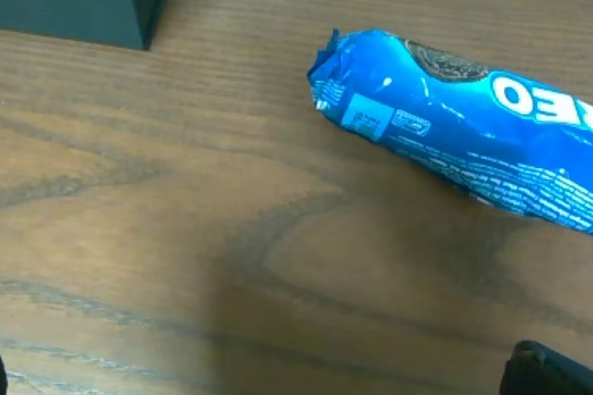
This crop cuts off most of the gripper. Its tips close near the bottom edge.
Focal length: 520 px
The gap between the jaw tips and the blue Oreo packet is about 15.2 cm.
